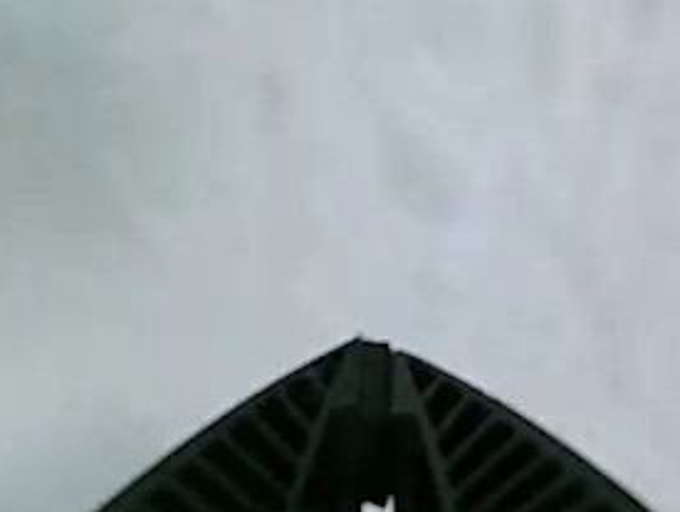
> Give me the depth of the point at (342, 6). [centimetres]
17.6
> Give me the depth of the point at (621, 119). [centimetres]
17.6
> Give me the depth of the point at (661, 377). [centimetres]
18.4
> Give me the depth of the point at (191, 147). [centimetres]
18.3
